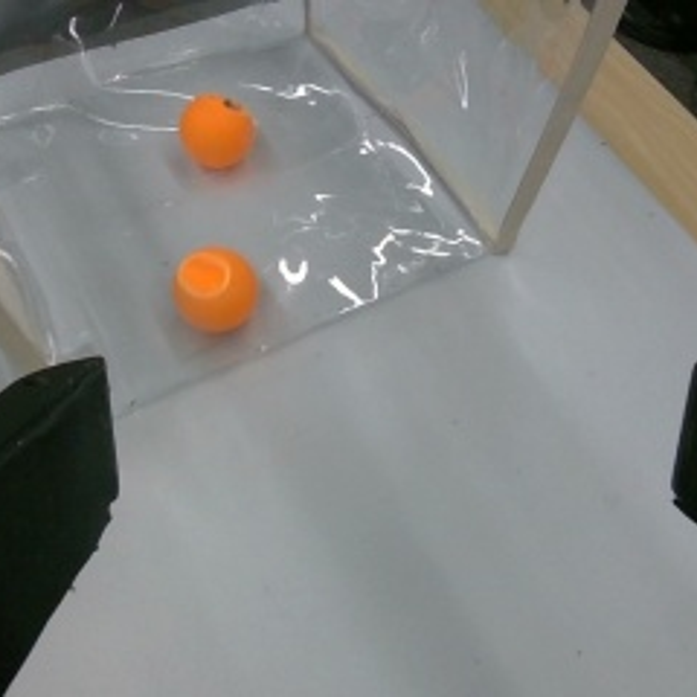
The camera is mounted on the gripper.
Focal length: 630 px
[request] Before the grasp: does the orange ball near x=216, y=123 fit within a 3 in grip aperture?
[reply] Yes
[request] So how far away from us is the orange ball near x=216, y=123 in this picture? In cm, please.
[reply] Roughly 34.0 cm
